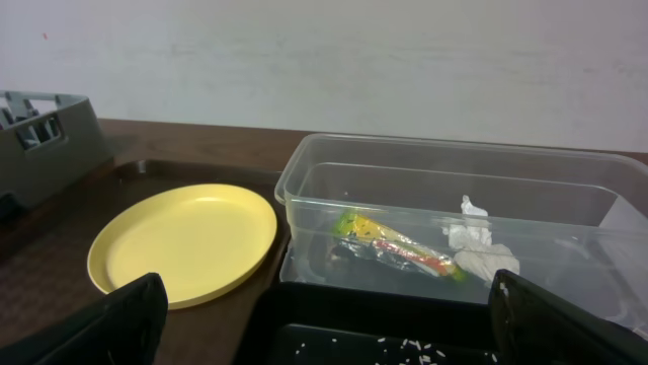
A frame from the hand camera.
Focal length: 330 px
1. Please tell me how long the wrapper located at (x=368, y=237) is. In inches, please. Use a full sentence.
Tip to tip, the wrapper located at (x=368, y=237) measures about 4.2in.
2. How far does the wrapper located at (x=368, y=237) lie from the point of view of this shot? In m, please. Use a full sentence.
From the lens, the wrapper located at (x=368, y=237) is about 0.278m away.
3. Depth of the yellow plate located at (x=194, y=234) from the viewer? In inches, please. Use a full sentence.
The camera sees the yellow plate located at (x=194, y=234) at a depth of 14.4in.
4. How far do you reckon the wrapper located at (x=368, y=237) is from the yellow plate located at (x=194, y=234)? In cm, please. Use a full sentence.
Measured in 3D, the distance from the wrapper located at (x=368, y=237) to the yellow plate located at (x=194, y=234) is 20.1cm.
